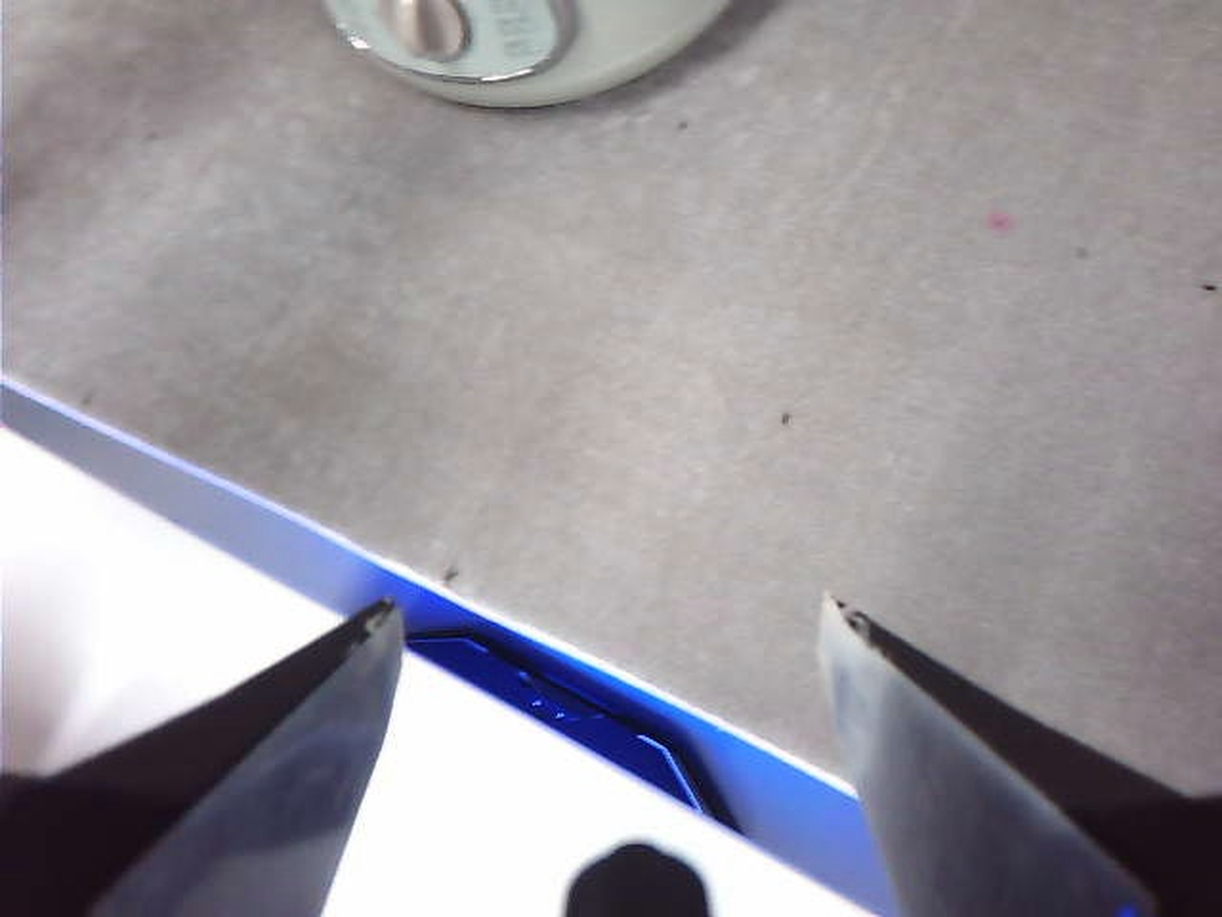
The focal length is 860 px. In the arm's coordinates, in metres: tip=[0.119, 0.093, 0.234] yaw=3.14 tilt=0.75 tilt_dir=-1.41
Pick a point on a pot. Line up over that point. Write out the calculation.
Pot: pixel (518, 46)
Where the gripper would land: (703, 720)
Gap right in the image ≈ -0.069 m
Gap up in the image ≈ 0.275 m
Image right, in the arm's axes = (cos(yaw), sin(yaw)) = (cos(3.14), sin(3.14)) = (-1.000, 0.002)
Image up, in the arm's axes = (-sin(yaw), cos(yaw)) = (-0.002, -1.000)
Move = gap right · image right + gap up · image up = -0.069 · (-1.000, 0.002) + 0.275 · (-0.002, -1.000) = (0.068, -0.275) m
New position = tip + move = (0.119, 0.093) + (0.068, -0.275) = (0.187, -0.182) m
Length of the move = √(0.068² + (-0.275)²) = 0.283 m
Lined up already (within 0.02 m)? 0.283 ≥ 0.02, so no
